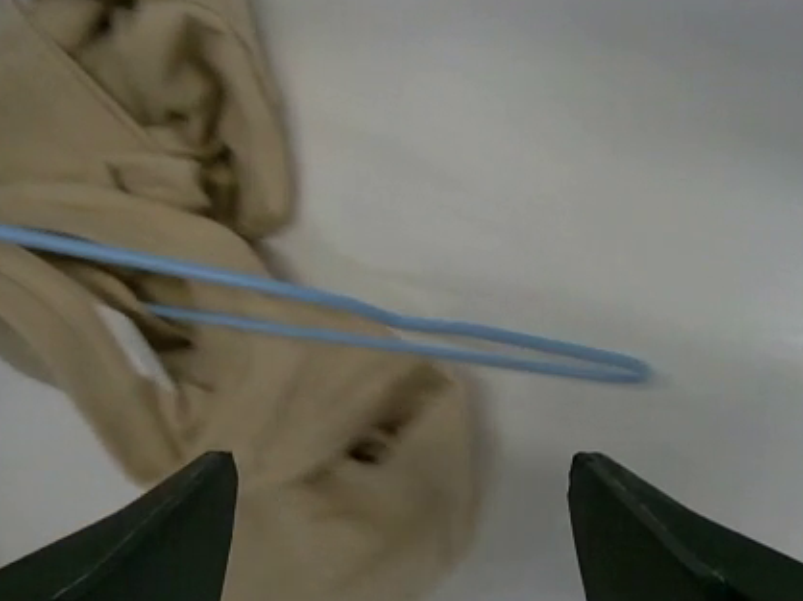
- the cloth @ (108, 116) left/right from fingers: 12.3 cm left
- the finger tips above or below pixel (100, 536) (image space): above
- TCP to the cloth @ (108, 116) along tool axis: 20.0 cm
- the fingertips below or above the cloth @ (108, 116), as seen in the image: below
